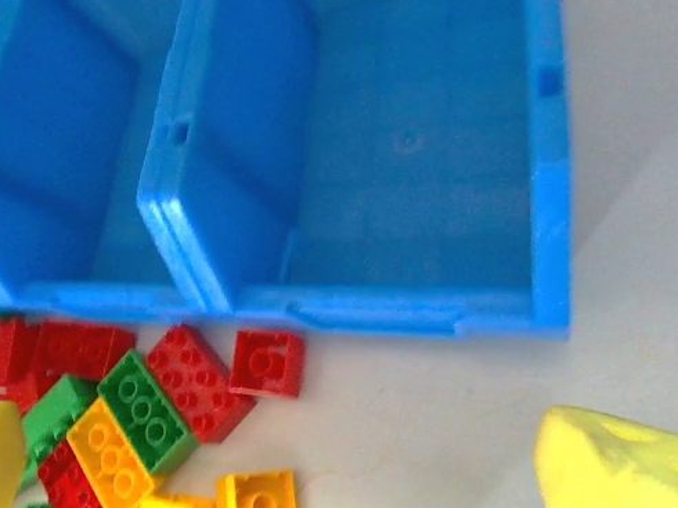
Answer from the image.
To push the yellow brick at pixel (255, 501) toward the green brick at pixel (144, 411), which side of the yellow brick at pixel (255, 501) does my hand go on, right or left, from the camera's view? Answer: Right.
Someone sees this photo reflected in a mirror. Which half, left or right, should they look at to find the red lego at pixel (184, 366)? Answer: Right.
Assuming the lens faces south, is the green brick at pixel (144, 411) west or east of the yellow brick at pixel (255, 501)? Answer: East.
